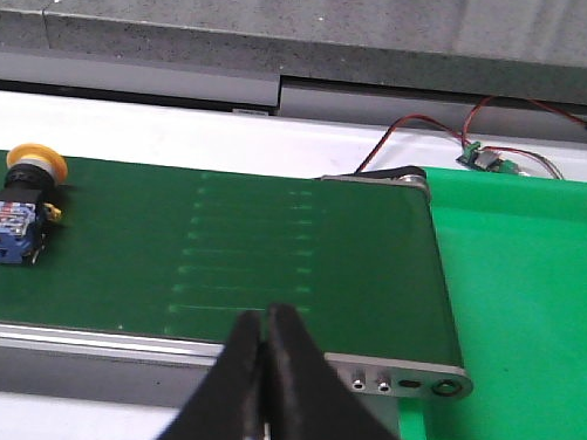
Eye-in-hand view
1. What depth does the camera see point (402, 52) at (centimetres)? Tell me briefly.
The distance from the camera to point (402, 52) is 50.9 cm.
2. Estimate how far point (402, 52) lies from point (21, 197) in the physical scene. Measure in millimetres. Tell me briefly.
Going straight from point (21, 197) to point (402, 52) covers 340 mm.
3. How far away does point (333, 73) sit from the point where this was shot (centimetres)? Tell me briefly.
Along the camera's viewing axis, point (333, 73) is 52.7 cm out.
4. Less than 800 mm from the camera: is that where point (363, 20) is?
Yes
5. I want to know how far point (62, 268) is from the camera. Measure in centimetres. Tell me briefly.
Point (62, 268) sits 33.3 cm from the camera.
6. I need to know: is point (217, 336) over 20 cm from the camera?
Yes
